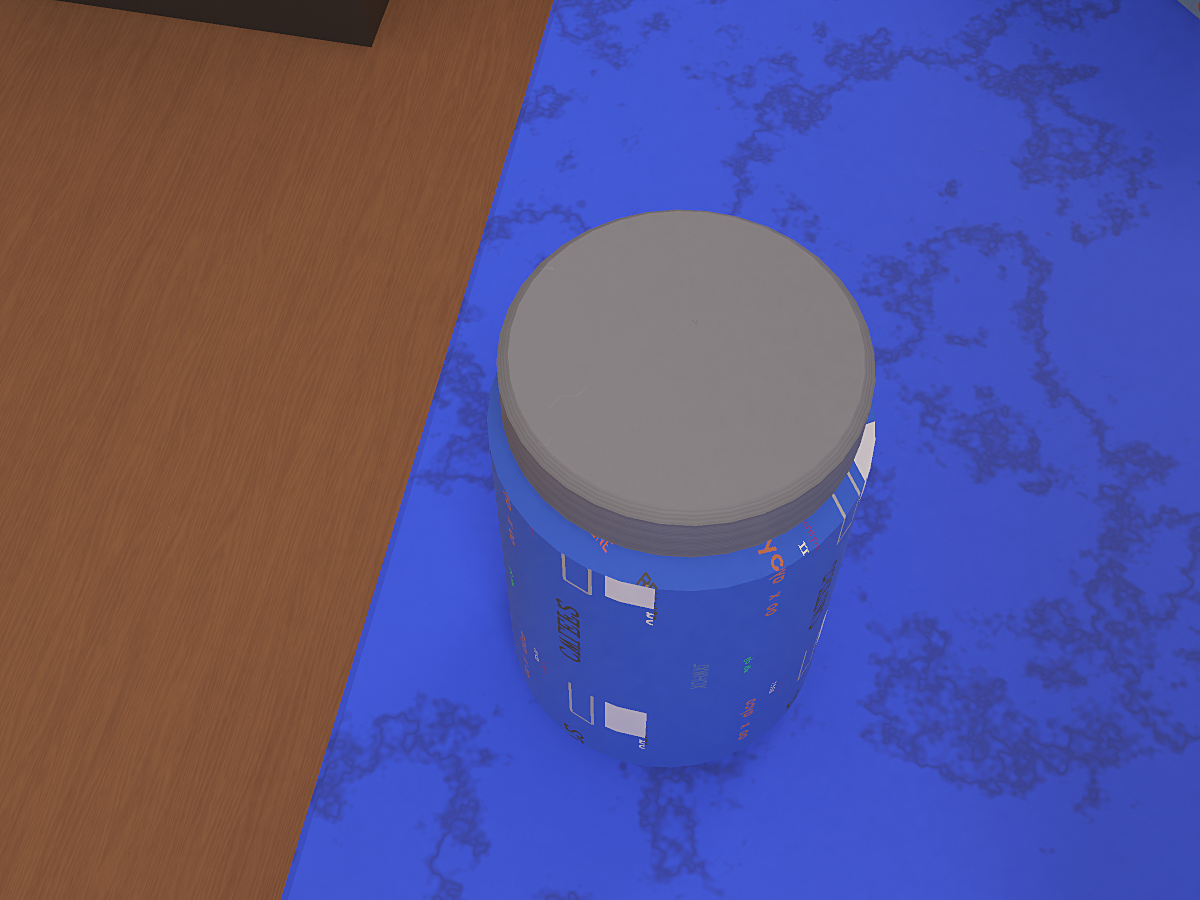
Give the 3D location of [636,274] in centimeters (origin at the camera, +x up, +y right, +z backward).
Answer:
(3.0, 0.6, -26.1)

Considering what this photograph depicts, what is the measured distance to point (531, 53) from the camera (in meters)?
1.733

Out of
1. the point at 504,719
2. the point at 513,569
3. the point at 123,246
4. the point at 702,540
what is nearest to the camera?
the point at 702,540

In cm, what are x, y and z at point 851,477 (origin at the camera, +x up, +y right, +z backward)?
(-0.5, 4.3, -26.1)

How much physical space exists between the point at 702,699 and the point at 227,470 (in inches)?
48.18

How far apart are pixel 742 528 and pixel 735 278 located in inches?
1.78

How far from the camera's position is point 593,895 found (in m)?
0.322

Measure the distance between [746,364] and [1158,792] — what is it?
15.4cm

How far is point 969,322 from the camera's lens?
0.395m

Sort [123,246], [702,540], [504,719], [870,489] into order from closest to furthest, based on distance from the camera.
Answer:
[702,540], [504,719], [870,489], [123,246]

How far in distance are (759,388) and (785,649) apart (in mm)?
65

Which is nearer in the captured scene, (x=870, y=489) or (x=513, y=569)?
(x=513, y=569)

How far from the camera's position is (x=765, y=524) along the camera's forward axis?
0.244 m

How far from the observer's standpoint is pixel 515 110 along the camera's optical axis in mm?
1690

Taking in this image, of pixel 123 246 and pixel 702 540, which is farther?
pixel 123 246

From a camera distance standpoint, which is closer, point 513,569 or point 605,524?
point 605,524

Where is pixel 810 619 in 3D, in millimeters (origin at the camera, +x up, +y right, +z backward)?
(-32, 40, -291)

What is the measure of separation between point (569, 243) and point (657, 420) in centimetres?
3.9

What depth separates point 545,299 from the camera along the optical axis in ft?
0.848

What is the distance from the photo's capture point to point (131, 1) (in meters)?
1.747

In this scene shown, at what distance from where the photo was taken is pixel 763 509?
240 millimetres

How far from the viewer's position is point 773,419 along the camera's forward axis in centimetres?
24.6

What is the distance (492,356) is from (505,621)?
7.3 cm
